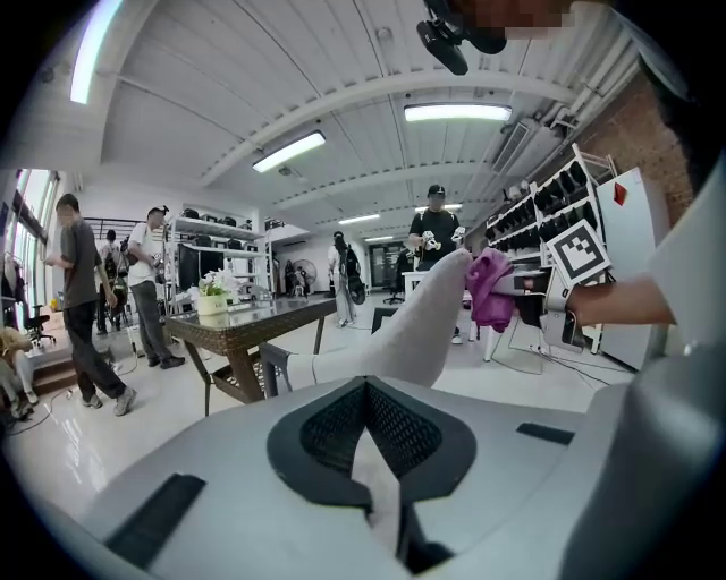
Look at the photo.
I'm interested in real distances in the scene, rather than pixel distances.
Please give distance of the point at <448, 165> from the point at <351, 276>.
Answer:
2.9 m
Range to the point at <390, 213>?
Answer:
5.4 m
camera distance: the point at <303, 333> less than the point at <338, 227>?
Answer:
yes
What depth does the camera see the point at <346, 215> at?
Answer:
5.3 m
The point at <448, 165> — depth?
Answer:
2.7 m
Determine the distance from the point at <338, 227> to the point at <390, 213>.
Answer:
1.8 m
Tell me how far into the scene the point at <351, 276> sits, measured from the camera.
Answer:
2.8 m
